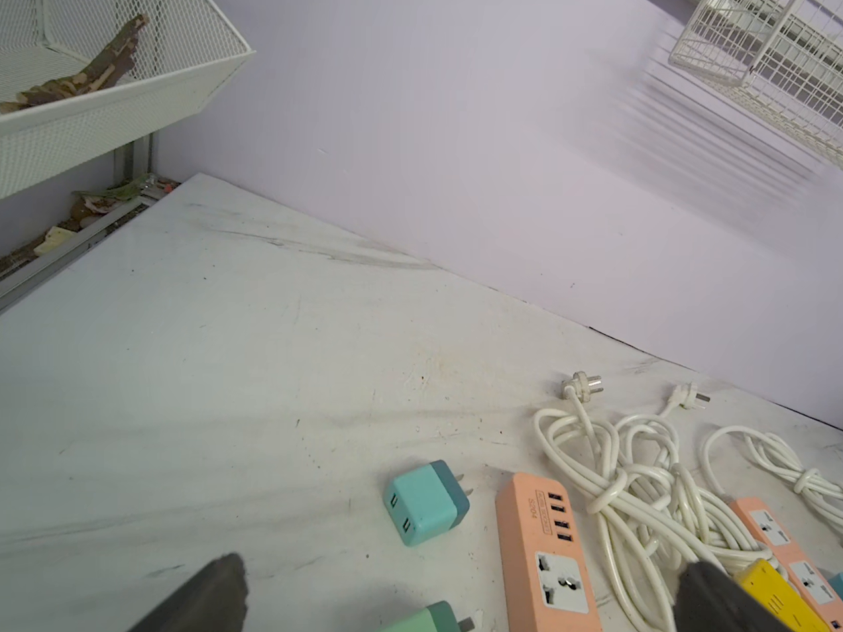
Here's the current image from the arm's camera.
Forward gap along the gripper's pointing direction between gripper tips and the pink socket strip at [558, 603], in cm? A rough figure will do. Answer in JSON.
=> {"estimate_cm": 12}
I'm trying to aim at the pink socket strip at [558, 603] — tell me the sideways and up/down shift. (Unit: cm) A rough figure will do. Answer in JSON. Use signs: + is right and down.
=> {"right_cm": 6, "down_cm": 18}
